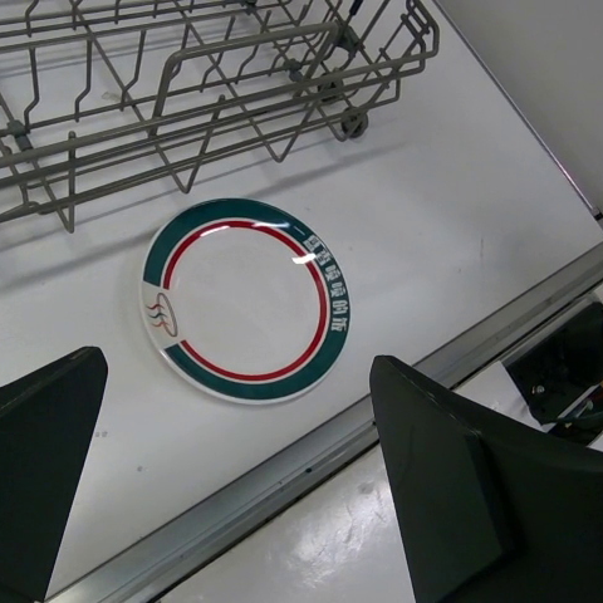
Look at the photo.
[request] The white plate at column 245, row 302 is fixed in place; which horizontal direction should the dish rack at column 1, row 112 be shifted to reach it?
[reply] Right.
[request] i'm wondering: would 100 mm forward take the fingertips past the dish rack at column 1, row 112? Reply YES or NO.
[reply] NO.
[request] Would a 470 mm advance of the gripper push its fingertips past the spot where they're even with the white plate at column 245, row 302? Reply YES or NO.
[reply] YES.
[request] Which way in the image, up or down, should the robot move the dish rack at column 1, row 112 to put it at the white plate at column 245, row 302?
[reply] Down.
